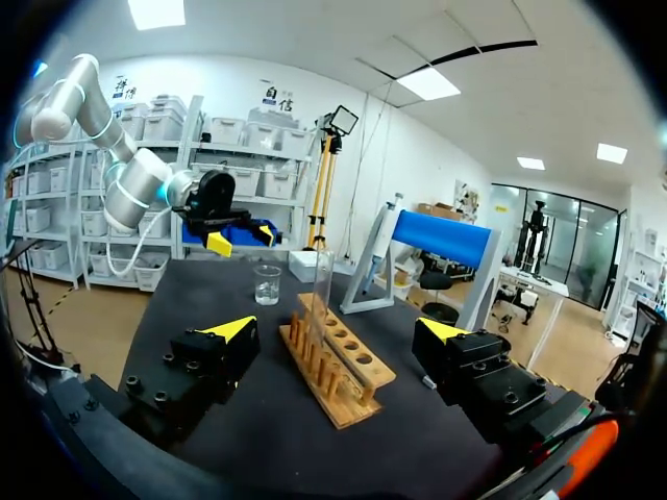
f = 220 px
(1) What's the depth to the point at 422,211? Tell me briefly.
Solution: About 3.33 m from the camera.
(2) What's the depth to the point at 235,248? Tell me briefly.
Solution: About 1.73 m from the camera.
(3) What's the depth to the point at 482,302? Tell me briefly.
Solution: About 0.33 m from the camera.
